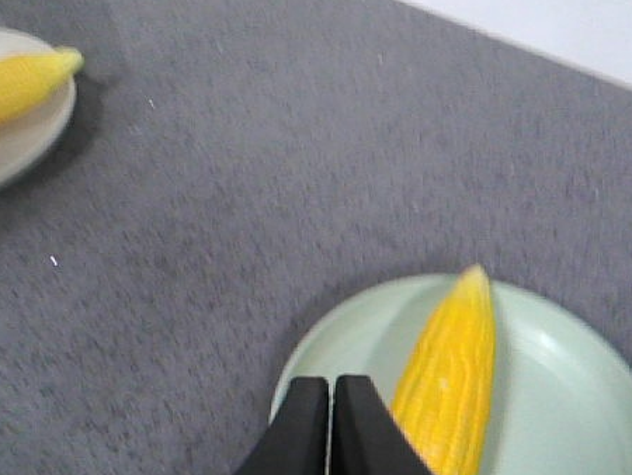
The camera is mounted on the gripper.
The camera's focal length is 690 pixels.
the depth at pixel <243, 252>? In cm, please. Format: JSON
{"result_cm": 45.2}
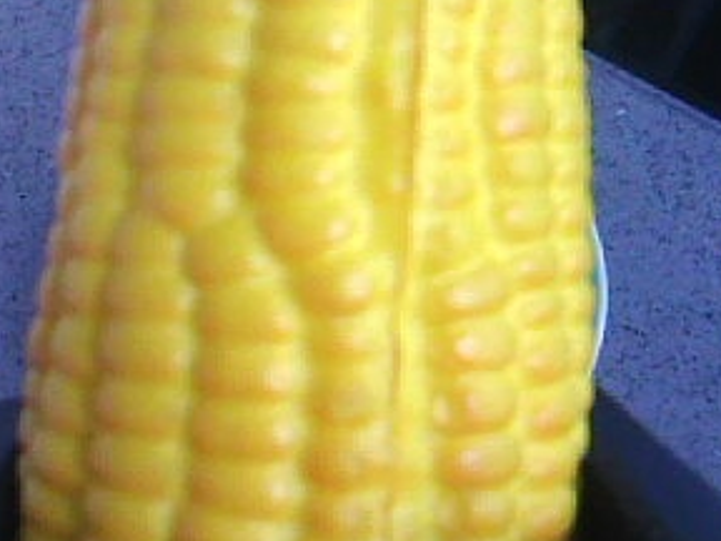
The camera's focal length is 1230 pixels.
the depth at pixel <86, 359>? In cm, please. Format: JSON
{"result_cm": 8.9}
